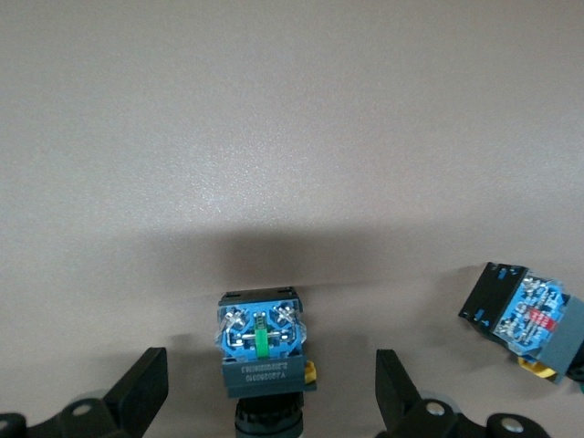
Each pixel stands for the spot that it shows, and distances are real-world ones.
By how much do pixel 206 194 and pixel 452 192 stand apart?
122mm

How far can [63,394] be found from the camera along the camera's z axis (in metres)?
0.162

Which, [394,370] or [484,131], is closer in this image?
[394,370]

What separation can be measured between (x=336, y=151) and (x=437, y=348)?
0.112 metres

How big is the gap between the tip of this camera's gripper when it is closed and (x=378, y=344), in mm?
53

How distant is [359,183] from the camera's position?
0.572ft

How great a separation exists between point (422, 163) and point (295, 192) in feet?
0.216

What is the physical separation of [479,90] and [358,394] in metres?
0.166

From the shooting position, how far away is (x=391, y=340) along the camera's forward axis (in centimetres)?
17.7

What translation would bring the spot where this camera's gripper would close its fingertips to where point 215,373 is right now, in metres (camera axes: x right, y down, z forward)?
(-0.028, 0.010, 0.005)

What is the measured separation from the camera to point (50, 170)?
6.35 inches

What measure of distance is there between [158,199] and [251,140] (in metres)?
0.052

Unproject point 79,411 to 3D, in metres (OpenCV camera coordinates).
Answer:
(-0.062, 0.055, 0.102)

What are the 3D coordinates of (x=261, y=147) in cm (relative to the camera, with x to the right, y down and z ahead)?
(-1.6, -3.6, 17.0)

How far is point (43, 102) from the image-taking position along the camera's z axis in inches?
6.33

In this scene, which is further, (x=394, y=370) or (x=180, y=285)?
(x=180, y=285)

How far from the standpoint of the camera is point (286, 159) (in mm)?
171

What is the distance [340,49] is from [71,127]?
0.133m

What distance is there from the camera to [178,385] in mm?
168

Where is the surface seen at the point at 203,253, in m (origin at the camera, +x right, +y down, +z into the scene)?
(-0.043, 0.014, 0.168)

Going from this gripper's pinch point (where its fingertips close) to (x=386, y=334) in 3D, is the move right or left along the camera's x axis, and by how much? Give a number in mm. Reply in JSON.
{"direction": "right", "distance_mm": 56}

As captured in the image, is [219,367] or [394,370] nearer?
[394,370]

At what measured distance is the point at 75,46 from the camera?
16.2cm

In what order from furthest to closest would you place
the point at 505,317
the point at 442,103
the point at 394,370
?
the point at 442,103, the point at 505,317, the point at 394,370

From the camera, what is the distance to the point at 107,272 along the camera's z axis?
0.537ft

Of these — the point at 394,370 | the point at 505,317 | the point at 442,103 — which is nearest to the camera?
the point at 394,370

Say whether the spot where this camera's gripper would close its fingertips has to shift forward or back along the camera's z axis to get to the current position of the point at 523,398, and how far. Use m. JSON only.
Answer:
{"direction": "forward", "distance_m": 0.020}
